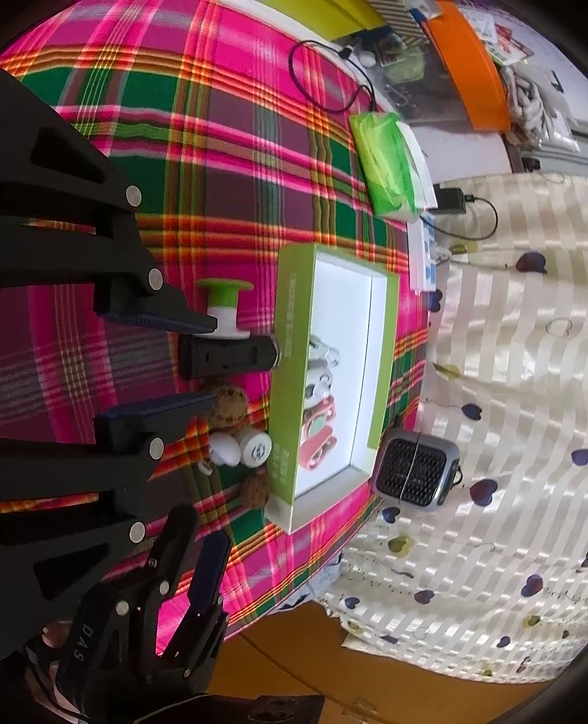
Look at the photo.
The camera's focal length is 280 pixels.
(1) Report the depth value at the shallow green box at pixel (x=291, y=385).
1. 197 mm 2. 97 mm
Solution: 1
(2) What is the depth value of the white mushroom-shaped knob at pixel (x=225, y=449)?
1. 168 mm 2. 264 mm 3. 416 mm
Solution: 1
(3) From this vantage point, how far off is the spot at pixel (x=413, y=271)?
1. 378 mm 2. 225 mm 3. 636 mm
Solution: 1
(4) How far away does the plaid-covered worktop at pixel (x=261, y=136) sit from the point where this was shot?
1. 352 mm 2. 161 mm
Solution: 2
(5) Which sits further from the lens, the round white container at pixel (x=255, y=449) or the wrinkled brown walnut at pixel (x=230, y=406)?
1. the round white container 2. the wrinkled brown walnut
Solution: 1
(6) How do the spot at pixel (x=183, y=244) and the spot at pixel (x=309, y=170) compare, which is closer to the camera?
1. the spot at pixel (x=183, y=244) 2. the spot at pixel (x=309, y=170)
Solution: 1
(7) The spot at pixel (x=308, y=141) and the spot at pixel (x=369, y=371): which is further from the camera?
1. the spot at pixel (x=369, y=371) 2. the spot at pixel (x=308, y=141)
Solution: 1
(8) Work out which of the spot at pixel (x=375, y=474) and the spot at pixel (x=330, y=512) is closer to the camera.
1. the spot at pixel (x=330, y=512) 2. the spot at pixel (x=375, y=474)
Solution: 1
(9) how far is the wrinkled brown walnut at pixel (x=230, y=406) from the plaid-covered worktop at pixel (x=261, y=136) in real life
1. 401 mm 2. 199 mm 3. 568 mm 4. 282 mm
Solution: 2
